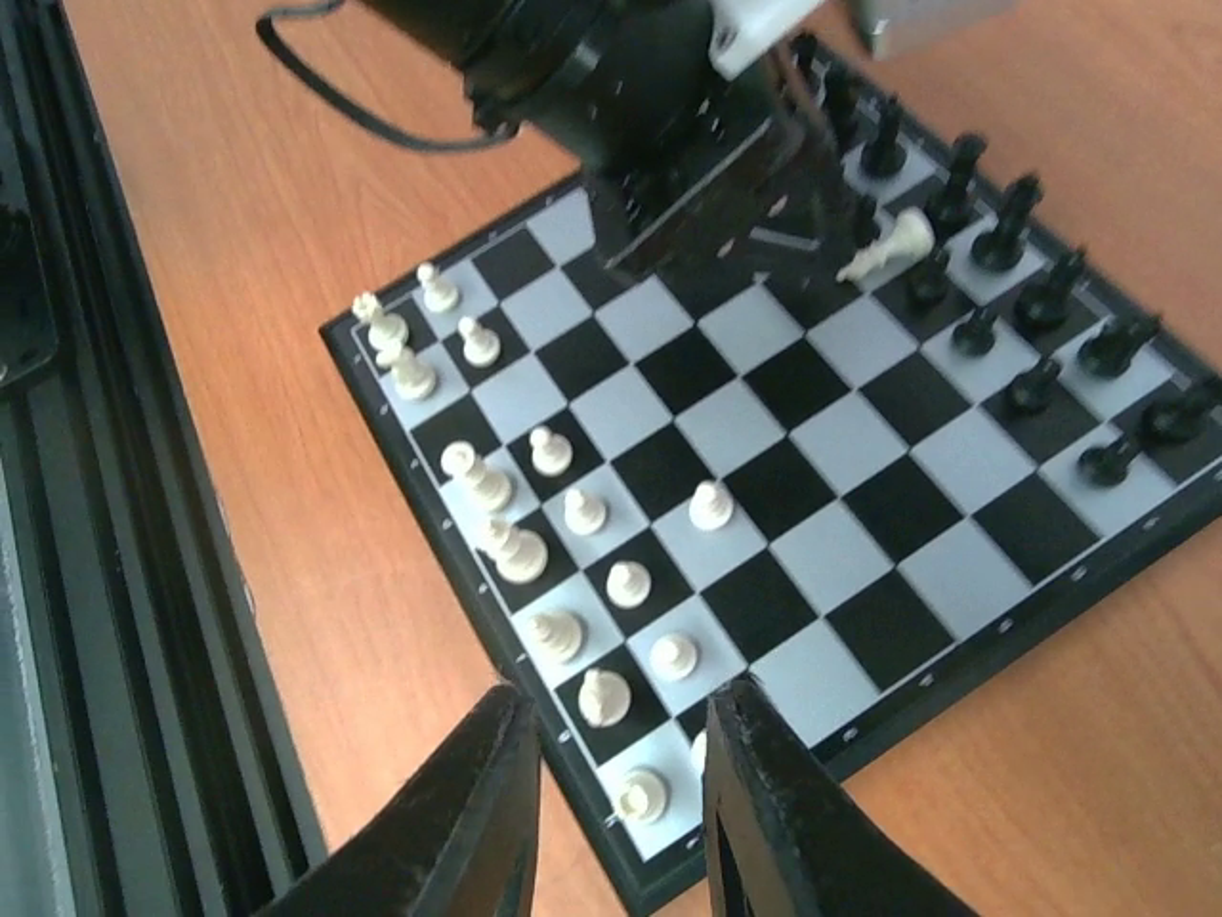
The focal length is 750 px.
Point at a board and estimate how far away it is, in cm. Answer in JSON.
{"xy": [919, 530], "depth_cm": 26.9}
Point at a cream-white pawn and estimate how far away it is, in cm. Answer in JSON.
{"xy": [489, 486], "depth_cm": 29.2}
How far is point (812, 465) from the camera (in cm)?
28.5
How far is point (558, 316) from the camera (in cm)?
33.0
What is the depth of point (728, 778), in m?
0.078
